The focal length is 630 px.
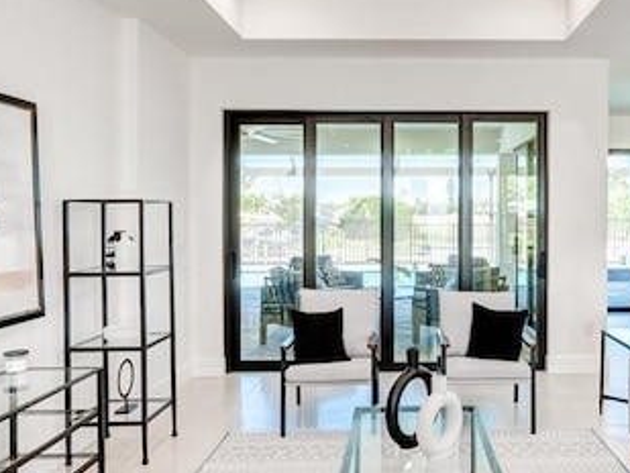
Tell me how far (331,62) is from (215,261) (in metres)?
2.00

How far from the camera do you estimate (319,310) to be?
477 centimetres

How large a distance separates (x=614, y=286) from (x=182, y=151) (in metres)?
6.64

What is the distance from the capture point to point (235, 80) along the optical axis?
5606mm

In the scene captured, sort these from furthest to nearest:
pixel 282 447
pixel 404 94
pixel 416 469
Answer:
pixel 404 94 → pixel 282 447 → pixel 416 469

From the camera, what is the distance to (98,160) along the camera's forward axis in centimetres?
427

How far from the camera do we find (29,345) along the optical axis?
3594 millimetres

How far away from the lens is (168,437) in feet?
13.9

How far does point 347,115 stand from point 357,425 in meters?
3.17

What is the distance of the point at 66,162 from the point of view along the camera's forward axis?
12.9ft

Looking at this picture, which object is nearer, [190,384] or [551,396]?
[551,396]

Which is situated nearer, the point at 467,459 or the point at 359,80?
the point at 467,459

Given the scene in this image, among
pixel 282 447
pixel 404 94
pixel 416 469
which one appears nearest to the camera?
pixel 416 469

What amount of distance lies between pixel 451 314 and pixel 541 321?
1.17 metres

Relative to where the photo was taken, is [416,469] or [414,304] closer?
[416,469]

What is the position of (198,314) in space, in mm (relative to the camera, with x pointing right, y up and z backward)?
(-960, -676, -5754)

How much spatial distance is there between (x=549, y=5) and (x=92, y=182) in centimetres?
346

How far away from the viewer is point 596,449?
3.47m

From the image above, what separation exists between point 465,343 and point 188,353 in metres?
2.45

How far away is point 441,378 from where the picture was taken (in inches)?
96.1

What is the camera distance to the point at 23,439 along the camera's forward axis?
11.7 feet

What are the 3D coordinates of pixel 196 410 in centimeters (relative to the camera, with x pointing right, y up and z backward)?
(-80, -124, -474)

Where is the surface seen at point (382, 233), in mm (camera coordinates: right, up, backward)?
(610, 28, -5538)
